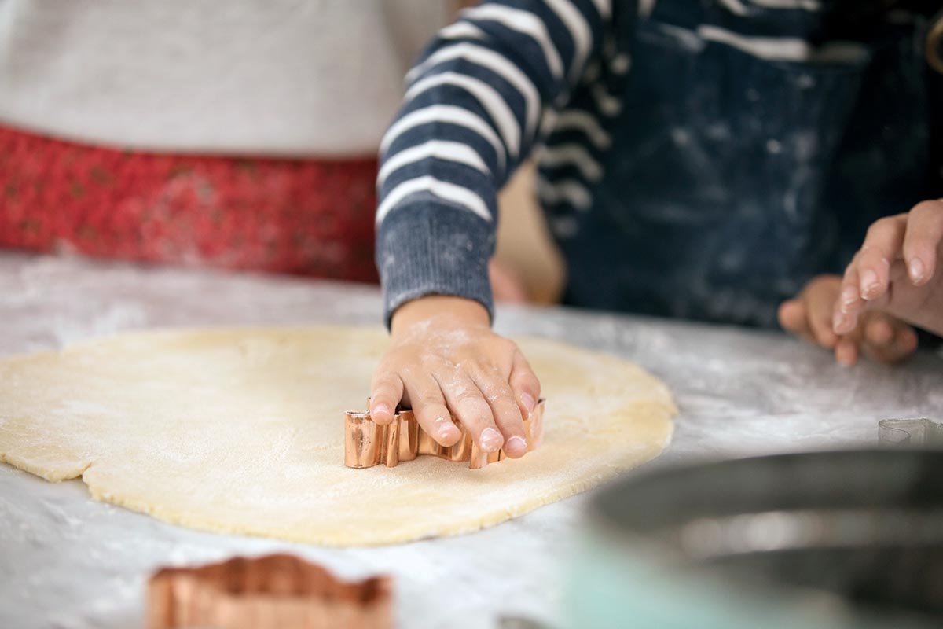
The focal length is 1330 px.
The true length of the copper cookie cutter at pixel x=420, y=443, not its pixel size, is 9.0 cm.
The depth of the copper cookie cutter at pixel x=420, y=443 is 61.7 cm.
